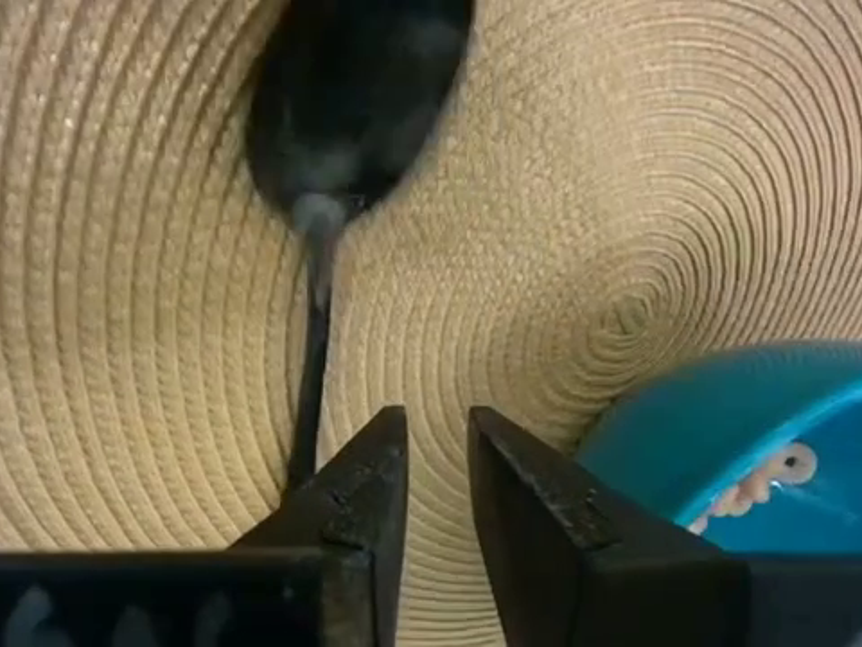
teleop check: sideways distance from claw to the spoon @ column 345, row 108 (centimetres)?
1.8 cm left
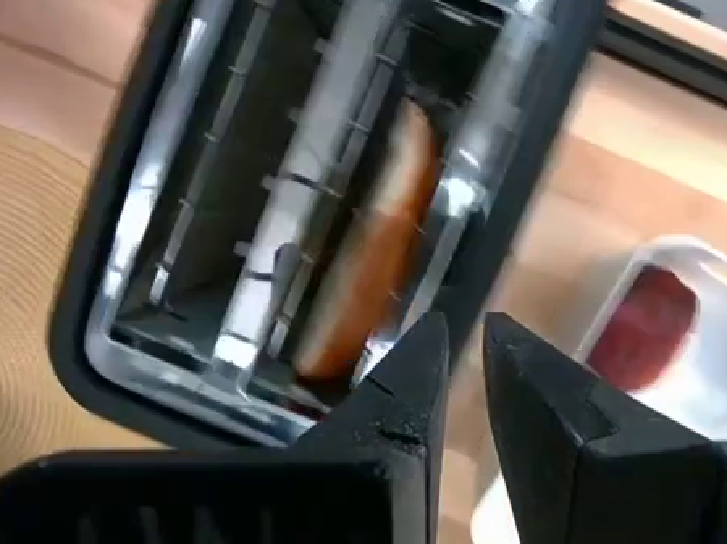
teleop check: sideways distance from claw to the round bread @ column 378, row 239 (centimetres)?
2.5 cm left
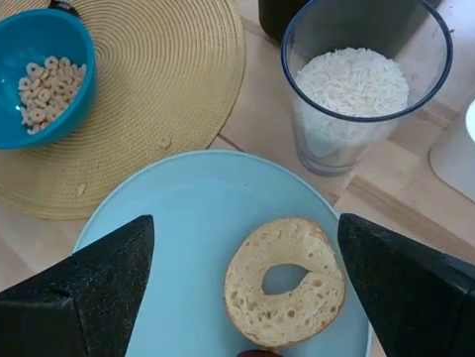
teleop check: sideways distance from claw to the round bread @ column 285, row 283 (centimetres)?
4.2 cm right
